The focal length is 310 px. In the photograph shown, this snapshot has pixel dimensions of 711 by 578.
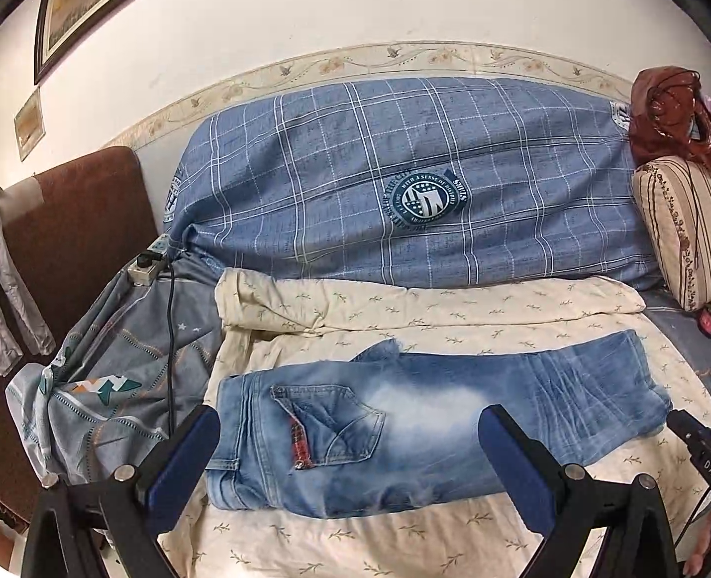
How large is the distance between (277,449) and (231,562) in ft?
0.466

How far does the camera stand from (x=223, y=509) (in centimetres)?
24.9

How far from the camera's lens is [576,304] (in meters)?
0.440

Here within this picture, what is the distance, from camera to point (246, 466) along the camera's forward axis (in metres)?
0.268

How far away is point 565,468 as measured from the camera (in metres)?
0.059

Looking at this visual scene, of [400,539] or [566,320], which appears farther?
[566,320]

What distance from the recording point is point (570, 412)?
279 millimetres

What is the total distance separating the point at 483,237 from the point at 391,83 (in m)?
0.374

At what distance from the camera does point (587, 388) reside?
29.0cm

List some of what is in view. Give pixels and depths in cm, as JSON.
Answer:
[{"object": "cream sheet", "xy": [349, 565], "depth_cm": 19.8}, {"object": "jeans", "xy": [428, 415], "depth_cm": 32.8}]

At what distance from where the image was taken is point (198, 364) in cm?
40.4

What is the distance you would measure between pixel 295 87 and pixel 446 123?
466 millimetres

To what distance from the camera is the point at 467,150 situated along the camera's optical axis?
1.723 ft

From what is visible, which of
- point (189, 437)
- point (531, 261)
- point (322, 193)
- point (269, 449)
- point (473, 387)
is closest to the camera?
point (189, 437)

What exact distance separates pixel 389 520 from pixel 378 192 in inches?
20.63

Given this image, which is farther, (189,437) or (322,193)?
(322,193)

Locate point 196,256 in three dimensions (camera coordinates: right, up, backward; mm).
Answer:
(-340, 76, -590)

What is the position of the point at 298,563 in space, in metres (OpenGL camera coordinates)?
(-0.054, -0.263, -0.202)
